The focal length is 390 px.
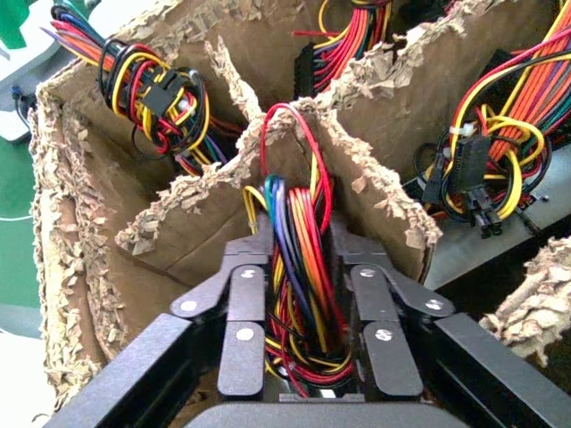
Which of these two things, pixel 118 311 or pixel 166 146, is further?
pixel 166 146

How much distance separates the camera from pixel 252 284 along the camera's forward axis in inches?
4.06

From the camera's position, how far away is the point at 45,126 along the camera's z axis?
0.597ft

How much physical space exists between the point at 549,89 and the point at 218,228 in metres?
0.151

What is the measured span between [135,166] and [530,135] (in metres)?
0.203

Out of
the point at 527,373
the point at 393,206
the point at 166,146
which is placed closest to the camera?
the point at 527,373

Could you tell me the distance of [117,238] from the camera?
154 mm

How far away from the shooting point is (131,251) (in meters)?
0.158

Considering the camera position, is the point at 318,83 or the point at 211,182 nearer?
the point at 211,182

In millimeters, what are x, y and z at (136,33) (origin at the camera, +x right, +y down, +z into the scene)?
(-75, -91, 194)

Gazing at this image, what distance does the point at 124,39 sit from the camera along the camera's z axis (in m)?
0.194

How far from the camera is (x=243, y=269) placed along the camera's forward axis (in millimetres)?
110

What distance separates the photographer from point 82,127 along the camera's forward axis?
19.7cm

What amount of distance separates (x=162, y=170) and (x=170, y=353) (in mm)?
178

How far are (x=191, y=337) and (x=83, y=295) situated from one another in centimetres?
6.8

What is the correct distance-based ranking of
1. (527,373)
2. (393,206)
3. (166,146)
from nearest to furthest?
(527,373)
(393,206)
(166,146)

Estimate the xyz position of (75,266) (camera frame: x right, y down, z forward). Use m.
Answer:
(-0.077, 0.019, 0.140)

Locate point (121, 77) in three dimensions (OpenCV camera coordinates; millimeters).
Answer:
(-72, -60, 168)

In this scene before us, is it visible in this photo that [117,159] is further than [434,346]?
Yes

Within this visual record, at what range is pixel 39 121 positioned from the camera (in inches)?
7.28

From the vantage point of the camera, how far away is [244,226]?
0.181 m

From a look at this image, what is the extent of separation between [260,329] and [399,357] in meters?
0.030

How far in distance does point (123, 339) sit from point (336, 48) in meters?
0.177
